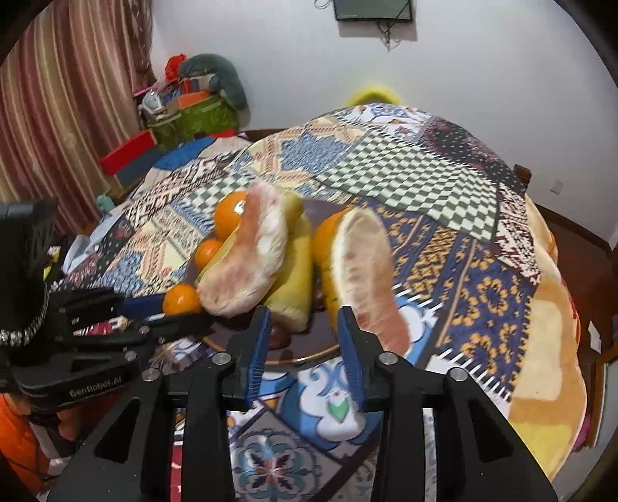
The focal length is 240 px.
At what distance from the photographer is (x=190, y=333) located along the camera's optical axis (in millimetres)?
148

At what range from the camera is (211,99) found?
1253 mm

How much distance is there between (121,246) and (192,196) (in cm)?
16.0

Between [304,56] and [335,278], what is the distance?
145.3cm

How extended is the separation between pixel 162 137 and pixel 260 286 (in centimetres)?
172.6

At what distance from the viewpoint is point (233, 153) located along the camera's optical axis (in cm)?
40.6

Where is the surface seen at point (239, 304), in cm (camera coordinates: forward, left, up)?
(15.5, 4.2, -3.2)

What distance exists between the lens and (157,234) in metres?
0.267

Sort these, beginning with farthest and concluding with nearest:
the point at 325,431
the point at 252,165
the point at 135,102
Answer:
the point at 135,102 → the point at 252,165 → the point at 325,431

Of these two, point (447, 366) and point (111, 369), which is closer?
point (111, 369)

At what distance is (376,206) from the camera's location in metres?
0.286

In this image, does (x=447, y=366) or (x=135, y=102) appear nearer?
(x=447, y=366)

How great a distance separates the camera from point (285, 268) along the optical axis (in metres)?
0.177

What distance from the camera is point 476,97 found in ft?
2.530

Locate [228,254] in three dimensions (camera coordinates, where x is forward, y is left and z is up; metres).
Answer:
(0.168, 0.054, 0.001)

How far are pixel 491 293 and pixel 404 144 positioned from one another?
0.324 metres

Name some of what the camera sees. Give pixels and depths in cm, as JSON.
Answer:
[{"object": "grey plush toy", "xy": [219, 75], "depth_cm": 115.5}]

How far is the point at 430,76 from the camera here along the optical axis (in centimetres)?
82.5
